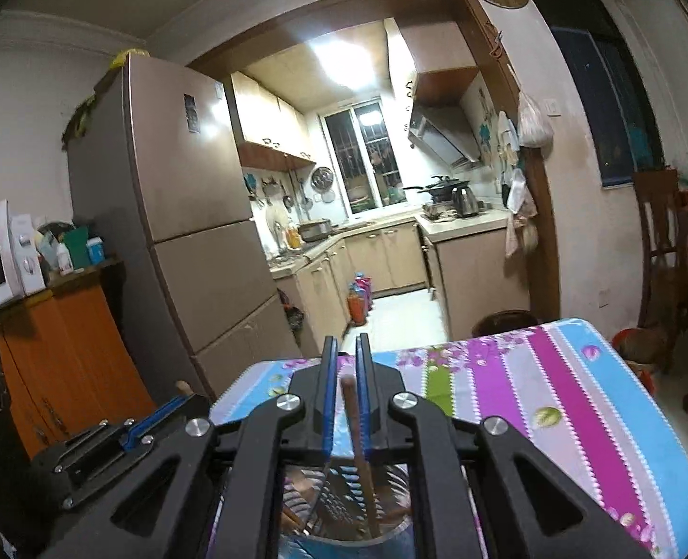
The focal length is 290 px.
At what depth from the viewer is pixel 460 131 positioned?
1824 mm

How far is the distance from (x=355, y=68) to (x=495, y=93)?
1.667m

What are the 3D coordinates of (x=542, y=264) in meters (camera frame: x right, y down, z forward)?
(1.001, -0.070, 1.231)

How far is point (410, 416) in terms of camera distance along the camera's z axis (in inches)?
2.90

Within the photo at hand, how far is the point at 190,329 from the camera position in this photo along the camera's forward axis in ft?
2.557

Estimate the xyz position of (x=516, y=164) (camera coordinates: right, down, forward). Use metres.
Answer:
(0.812, -0.538, 1.130)

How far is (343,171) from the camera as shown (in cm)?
334.8

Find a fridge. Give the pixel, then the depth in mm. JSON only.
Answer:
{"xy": [174, 208], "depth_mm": 782}

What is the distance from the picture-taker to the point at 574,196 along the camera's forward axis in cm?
100.3

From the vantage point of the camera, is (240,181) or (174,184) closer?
(174,184)

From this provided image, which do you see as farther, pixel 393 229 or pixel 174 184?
pixel 393 229

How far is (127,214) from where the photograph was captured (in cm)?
71.0

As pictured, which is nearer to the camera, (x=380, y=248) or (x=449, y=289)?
(x=449, y=289)

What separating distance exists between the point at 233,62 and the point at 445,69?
1197mm

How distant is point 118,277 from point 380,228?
97.75 inches

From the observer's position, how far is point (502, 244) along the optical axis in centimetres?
139.8

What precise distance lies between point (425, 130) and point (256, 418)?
8.239 feet

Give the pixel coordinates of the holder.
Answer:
(345, 508)

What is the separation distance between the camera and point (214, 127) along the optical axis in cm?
98.7
